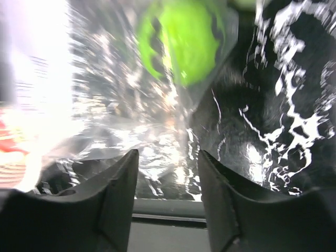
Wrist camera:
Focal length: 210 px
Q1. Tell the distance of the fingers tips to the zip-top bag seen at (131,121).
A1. ~15.4 centimeters

